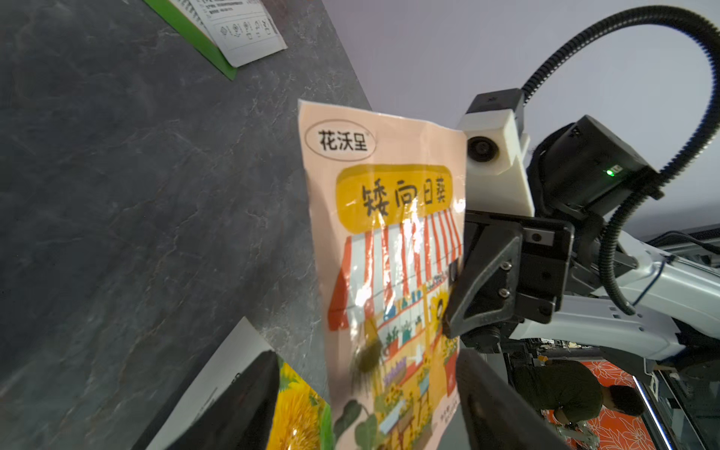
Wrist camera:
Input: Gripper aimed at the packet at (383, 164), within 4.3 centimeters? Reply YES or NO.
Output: NO.
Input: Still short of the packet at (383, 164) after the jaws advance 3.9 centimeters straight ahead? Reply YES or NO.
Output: NO.
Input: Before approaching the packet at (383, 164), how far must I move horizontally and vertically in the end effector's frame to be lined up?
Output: Right: 0.7 centimeters / up: 6.5 centimeters.
